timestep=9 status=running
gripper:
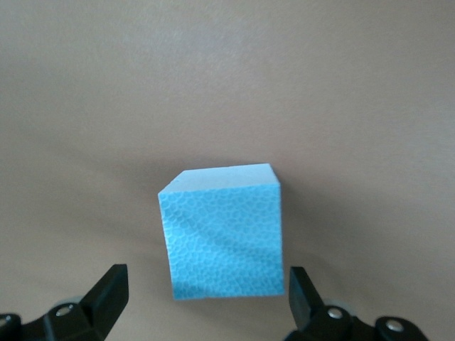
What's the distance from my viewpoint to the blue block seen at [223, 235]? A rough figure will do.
137mm
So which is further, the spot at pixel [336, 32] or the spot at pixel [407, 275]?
the spot at pixel [407, 275]
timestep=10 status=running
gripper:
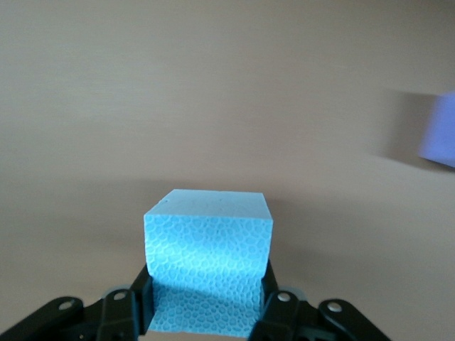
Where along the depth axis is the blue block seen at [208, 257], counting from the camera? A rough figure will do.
128mm
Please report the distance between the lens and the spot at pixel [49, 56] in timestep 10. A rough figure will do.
236mm
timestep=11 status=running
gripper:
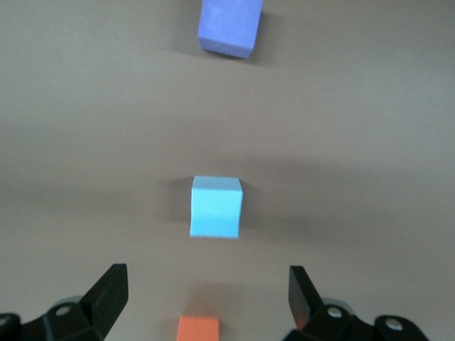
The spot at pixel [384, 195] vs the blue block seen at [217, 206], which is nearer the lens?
the blue block seen at [217, 206]
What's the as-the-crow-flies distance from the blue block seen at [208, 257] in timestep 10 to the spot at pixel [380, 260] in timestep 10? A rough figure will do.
216mm
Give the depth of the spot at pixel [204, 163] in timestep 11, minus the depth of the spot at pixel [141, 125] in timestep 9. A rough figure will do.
187mm
